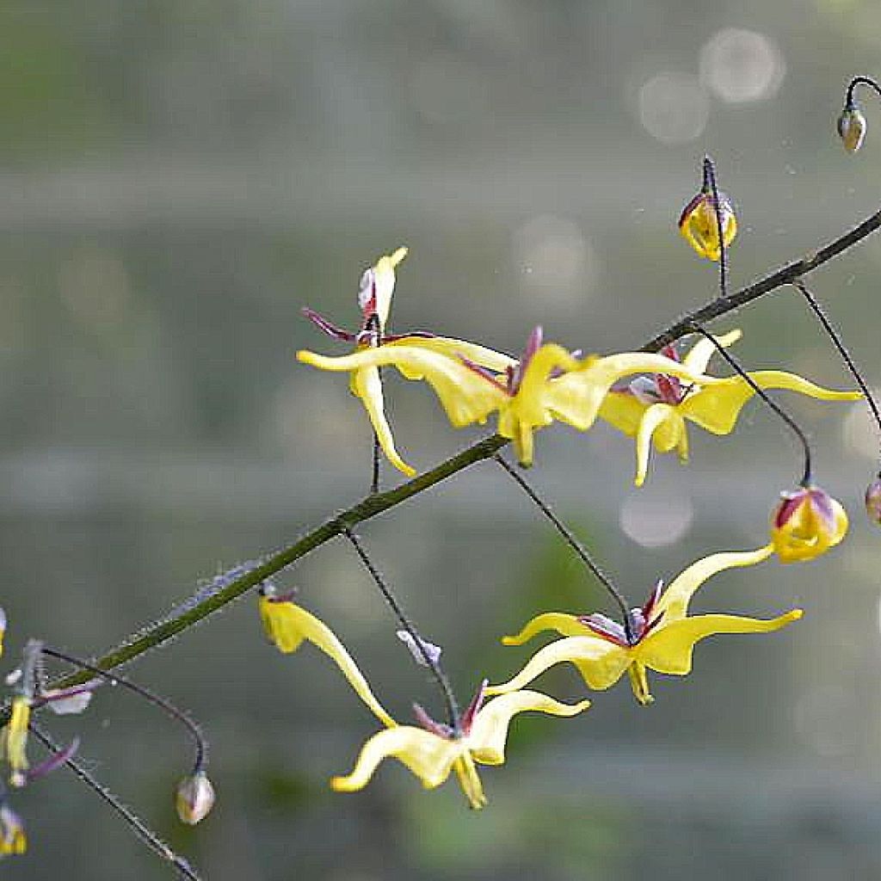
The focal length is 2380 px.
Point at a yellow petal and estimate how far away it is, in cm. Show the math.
Position in the image: (434, 369)
Edges: (298, 352), (505, 401)
Size in the image = √((505 − 298)² + (401 − 352)²) = 213 px
Physical size ≈ 1.7 cm
Distance from the camera = focal length × physical size / size in the image = 2380 × 1.7 / 213 = 19.0 cm
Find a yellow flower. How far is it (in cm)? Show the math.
Position in the image: (508, 380)
Edges: (297, 356), (712, 380)
Size in the image = √((712 − 297)² + (380 − 356)²) = 416 px
Physical size ≈ 3.2 cm
Distance from the camera = focal length × physical size / size in the image = 2380 × 3.2 / 416 = 18.3 cm
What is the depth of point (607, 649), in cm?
20.3
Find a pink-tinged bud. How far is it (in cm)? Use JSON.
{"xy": [806, 524], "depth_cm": 18.5}
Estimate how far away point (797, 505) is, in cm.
18.5
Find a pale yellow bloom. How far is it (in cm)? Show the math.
Position in the image: (645, 634)
Edges: (486, 690), (801, 611)
Size in the image = √((801 − 486)² + (690 − 611)²) = 325 px
Physical size ≈ 2.8 cm
Distance from the camera = focal length × physical size / size in the image = 2380 × 2.8 / 325 = 20.5 cm
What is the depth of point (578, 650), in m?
0.20
